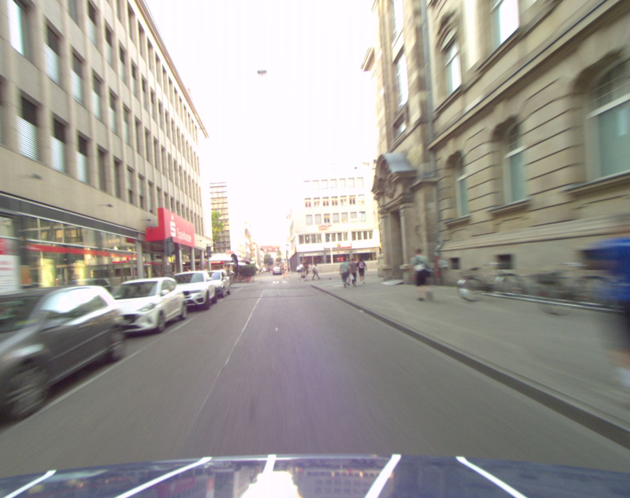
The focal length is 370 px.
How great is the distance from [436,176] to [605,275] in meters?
14.8

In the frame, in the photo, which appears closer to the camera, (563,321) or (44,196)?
(563,321)

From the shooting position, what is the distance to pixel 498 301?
1176 cm

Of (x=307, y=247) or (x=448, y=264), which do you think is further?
(x=307, y=247)

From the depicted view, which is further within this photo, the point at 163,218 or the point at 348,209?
the point at 348,209

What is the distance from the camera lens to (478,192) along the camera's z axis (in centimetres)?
1445

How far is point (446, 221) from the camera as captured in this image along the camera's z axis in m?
17.2

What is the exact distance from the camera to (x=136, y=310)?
874 cm

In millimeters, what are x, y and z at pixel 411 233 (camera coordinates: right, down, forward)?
(4571, -697, 18886)

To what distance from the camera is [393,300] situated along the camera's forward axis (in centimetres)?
1405

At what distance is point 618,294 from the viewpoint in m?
3.56

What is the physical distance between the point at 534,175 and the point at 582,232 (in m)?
2.40

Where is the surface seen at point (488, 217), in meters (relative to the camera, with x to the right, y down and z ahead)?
(6.00, -1.06, 13.95)

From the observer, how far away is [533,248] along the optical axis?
11282 millimetres

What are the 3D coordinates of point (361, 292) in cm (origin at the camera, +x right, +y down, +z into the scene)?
(215, 219, 1845)

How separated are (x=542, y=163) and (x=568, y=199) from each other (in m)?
1.54

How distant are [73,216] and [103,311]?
30.9 feet

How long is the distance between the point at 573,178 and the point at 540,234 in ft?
5.62

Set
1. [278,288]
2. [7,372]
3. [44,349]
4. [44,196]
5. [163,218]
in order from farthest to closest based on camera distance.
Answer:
[278,288], [163,218], [44,196], [44,349], [7,372]

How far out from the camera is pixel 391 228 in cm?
2201

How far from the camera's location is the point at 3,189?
971 cm

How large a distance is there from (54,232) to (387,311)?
12548mm

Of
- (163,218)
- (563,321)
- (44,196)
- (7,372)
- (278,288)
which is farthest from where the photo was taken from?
(278,288)
